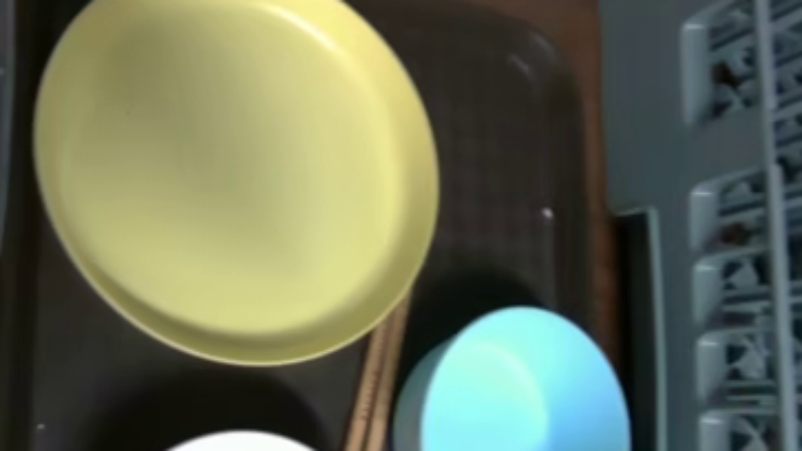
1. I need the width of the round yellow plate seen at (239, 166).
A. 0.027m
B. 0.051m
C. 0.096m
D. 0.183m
D
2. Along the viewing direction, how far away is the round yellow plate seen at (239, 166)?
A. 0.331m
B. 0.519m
A
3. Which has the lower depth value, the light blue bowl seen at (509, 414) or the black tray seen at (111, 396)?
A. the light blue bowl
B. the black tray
B
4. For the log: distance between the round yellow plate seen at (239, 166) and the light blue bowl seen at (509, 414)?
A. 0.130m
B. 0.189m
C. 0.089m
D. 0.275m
B
